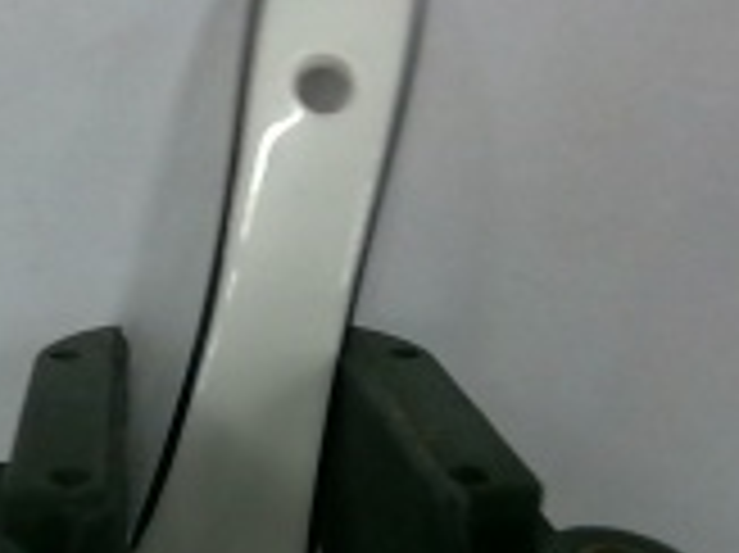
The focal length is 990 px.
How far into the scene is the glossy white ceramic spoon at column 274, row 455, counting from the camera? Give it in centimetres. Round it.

Roughly 9 centimetres.

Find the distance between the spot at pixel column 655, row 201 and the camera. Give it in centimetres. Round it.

Roughly 12 centimetres.

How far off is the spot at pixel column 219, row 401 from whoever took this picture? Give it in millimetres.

Roughly 88 millimetres.

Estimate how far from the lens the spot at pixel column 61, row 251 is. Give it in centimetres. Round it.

Roughly 10 centimetres.

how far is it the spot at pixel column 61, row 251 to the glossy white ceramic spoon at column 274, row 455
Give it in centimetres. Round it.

Roughly 4 centimetres.

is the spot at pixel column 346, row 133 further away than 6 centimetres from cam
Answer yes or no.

Yes.

